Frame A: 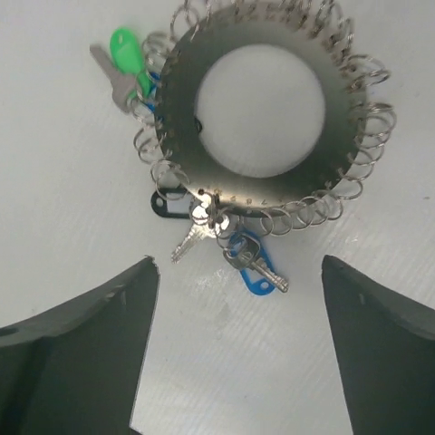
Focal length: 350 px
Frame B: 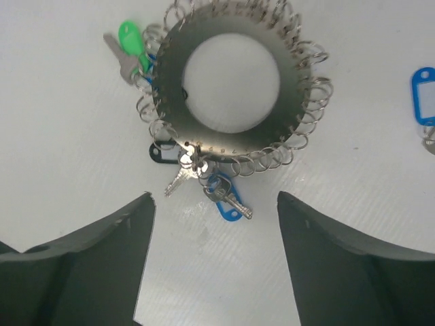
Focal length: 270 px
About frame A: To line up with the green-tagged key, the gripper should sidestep left.
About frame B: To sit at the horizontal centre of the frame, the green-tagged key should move right.
